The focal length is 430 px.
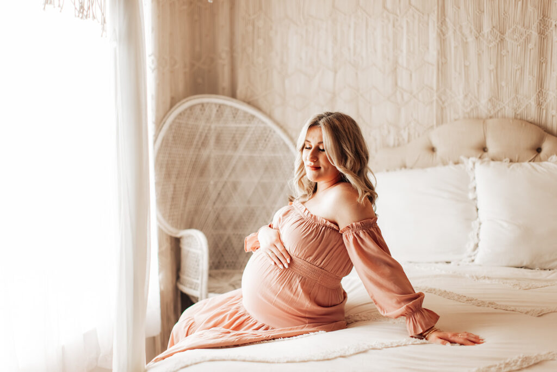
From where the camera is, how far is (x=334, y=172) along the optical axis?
1419 millimetres

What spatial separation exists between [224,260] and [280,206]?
19.2 inches

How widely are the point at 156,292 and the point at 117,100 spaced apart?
1.29 meters

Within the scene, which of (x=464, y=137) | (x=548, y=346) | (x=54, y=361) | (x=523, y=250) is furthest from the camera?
(x=464, y=137)

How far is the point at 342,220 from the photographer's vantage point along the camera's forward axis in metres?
1.29

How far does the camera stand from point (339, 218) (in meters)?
1.30

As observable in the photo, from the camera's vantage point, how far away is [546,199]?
1.97 meters

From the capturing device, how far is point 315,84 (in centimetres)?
261

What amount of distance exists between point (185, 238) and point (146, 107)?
1306mm

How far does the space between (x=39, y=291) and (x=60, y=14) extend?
92 cm

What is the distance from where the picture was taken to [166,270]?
240 centimetres

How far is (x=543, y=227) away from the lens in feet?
6.32

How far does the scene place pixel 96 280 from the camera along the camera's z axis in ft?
5.43

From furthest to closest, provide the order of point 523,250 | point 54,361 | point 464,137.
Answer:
point 464,137 > point 523,250 > point 54,361

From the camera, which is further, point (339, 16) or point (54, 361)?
point (339, 16)

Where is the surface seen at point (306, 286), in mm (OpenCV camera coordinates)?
(86, 307, 1329)

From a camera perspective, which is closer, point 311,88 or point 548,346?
point 548,346

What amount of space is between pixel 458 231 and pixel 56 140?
5.80 feet

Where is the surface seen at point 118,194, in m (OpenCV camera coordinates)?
(-0.43, 0.02, 1.17)

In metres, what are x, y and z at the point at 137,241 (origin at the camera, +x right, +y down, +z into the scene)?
(-0.38, 0.15, 1.17)

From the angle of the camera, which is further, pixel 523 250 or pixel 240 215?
pixel 240 215

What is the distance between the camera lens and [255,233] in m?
1.63

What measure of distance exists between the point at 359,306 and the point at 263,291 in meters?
0.39
